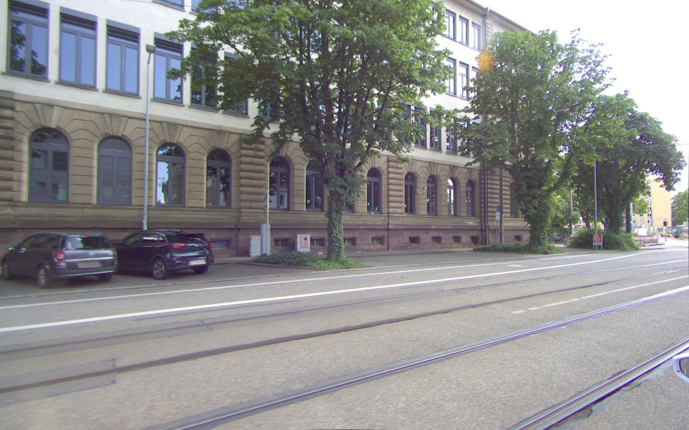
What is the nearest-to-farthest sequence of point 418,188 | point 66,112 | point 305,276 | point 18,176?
point 305,276, point 18,176, point 66,112, point 418,188

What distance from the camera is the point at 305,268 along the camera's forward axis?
13.7 m

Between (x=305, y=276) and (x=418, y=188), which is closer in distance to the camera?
(x=305, y=276)

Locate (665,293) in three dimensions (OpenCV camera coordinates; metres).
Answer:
(7.32, 1.68, 8.13)

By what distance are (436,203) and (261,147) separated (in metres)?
14.2

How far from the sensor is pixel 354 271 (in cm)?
1286

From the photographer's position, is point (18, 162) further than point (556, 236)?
No

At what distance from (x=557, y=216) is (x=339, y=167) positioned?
3616cm

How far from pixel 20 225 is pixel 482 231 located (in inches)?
1123

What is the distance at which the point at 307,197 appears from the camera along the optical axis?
23858 millimetres

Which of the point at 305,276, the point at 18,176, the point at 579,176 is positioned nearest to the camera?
the point at 305,276

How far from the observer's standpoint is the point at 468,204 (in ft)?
98.8

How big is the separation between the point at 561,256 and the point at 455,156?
11.5 meters

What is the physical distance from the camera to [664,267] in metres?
13.5

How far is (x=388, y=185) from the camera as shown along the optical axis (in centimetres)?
2398

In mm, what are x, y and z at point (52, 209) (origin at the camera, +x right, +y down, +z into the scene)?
(-11946, -304, 14329)

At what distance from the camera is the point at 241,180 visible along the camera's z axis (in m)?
18.4

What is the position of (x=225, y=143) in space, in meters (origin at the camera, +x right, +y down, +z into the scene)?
(-6.26, -3.67, 18.21)

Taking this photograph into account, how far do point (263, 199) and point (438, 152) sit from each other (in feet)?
50.7

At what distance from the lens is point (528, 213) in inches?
938

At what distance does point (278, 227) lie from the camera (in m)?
19.6

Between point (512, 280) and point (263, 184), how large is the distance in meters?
13.5

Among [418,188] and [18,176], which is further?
[418,188]
